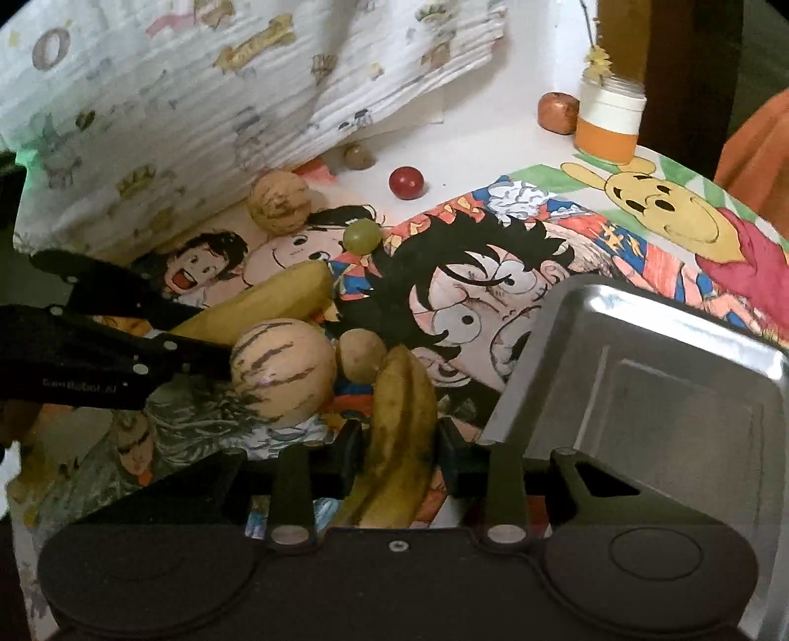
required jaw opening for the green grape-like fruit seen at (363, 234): 0.025 m
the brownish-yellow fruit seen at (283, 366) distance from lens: 0.151 m
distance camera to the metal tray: 0.176 m
